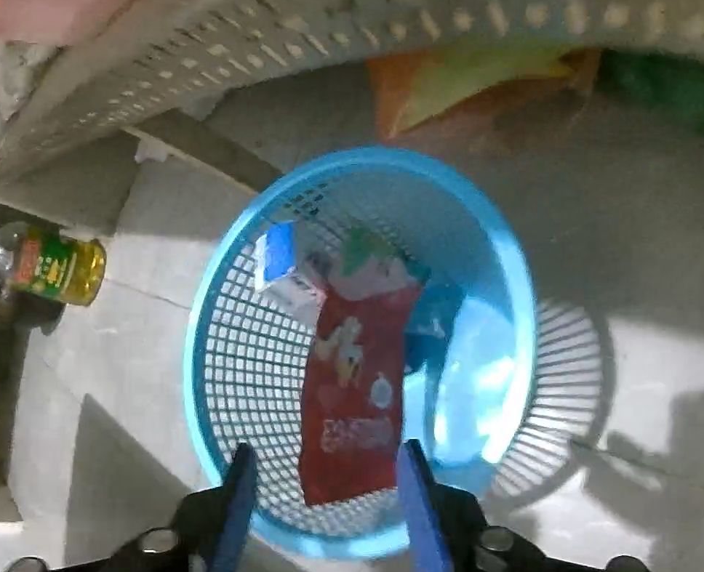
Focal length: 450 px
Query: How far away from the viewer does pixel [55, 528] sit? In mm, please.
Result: 766mm
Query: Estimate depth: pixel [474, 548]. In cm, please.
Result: 7.1cm
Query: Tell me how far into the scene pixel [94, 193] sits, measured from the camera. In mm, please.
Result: 881mm
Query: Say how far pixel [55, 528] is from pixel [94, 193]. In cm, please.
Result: 79.7cm
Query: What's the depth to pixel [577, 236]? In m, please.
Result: 0.384m
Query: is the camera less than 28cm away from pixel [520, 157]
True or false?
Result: False
